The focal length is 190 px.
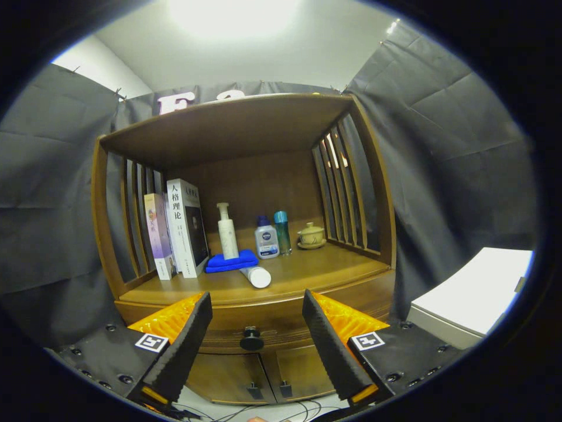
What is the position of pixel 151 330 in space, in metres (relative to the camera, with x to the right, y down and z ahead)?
(-0.068, 0.075, 0.066)

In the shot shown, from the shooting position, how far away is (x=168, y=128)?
0.301 meters

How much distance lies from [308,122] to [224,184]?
1.131 feet

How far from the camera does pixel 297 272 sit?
0.369 metres

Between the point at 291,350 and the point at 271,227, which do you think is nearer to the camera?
the point at 291,350

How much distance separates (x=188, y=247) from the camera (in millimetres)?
379

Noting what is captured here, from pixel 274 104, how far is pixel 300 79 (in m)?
1.971

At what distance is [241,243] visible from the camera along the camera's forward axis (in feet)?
1.939

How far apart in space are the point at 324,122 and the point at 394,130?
0.944 m

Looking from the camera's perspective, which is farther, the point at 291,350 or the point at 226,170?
the point at 226,170

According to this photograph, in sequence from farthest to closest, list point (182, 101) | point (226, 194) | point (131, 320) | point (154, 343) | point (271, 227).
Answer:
point (182, 101), point (226, 194), point (271, 227), point (131, 320), point (154, 343)

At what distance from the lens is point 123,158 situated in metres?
0.332

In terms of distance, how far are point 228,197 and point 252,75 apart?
6.238ft

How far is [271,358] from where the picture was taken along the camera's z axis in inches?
9.41

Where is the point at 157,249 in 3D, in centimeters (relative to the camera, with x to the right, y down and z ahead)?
(-27.7, 9.9, 35.9)

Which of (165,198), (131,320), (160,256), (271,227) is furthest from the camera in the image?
(271,227)

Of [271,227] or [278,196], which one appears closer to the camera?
[271,227]

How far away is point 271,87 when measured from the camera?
125.4 cm

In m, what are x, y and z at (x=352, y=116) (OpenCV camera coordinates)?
(0.155, -0.225, 0.335)

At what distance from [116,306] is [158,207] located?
10.94 inches

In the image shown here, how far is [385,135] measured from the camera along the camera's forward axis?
106.7 centimetres

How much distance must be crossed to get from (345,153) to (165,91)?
157.1 centimetres

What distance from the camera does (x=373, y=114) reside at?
1.138m
